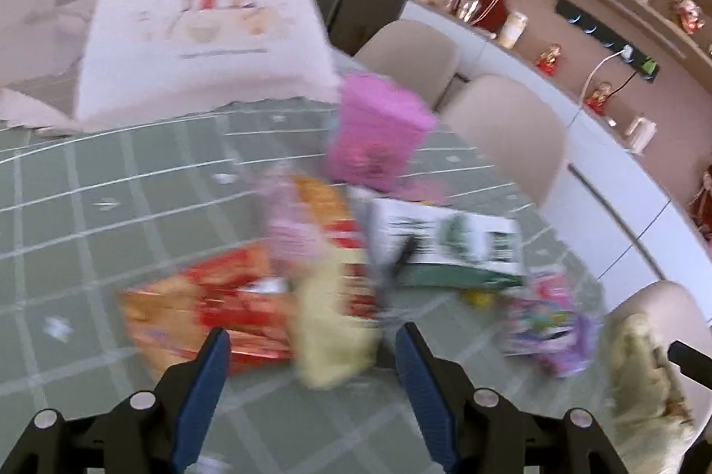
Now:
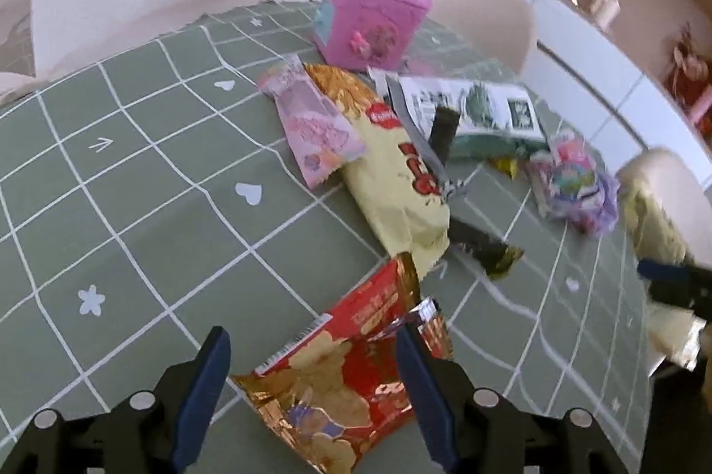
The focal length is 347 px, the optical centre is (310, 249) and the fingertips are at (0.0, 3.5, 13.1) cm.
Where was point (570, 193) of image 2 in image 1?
[537, 331]
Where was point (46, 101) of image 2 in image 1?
[75, 150]
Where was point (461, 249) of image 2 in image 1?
[388, 374]
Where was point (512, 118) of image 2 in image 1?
[490, 250]
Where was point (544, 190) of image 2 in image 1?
[507, 326]
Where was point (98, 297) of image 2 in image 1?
[67, 327]
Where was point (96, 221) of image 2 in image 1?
[84, 267]
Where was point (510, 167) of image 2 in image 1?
[475, 299]
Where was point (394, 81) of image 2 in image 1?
[372, 202]
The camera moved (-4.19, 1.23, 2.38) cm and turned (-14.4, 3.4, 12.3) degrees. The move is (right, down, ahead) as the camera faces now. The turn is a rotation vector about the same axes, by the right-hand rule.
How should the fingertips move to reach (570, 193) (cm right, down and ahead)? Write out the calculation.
Match in image 1: (537, 331)
Lens distortion: too large to triangulate
Depth: about 23.1 cm
Right of the camera: about 22.0 cm
Down from the camera: about -4.7 cm
From the fingertips = (right, down, depth) - fingertips = (22.0, -4.7, 23.1) - (0.0, 3.5, 13.1) = (22.0, -8.2, 10.0) cm
Between the fingers? no
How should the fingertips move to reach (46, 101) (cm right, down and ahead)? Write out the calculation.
Match in image 1: (75, 150)
Lens distortion: too large to triangulate
Depth: about 17.2 cm
Right of the camera: about -18.4 cm
Down from the camera: about -10.2 cm
From the fingertips = (right, down, depth) - fingertips = (-18.4, -10.2, 17.2) - (0.0, 3.5, 13.1) = (-18.4, -13.7, 4.1) cm
Between the fingers? no
